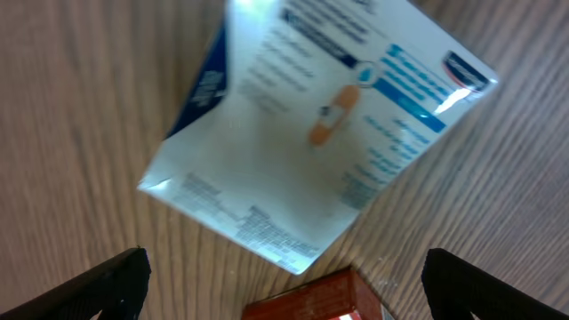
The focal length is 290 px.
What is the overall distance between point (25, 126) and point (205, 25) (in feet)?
0.379

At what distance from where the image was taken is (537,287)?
0.171 metres

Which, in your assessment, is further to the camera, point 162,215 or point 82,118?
point 162,215

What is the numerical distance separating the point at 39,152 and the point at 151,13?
10.5 cm

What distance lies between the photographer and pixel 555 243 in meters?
0.155

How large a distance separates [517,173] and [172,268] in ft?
0.676

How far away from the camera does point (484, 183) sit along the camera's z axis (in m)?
0.143

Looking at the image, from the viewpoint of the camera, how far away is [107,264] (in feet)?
0.256

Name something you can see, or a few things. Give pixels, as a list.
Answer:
- white box [311, 133]

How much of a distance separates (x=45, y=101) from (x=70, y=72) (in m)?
0.024

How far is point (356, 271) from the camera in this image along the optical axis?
0.177 m

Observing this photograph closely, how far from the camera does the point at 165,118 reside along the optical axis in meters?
0.142

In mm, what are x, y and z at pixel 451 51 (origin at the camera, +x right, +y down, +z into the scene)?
(59, -38, 100)

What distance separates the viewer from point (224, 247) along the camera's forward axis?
17.9cm

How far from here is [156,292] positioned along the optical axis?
205 mm

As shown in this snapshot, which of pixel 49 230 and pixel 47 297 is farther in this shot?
pixel 49 230

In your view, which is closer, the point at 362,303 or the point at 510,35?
the point at 510,35

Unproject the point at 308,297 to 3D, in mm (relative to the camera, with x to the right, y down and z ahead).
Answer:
(16, 86, 177)
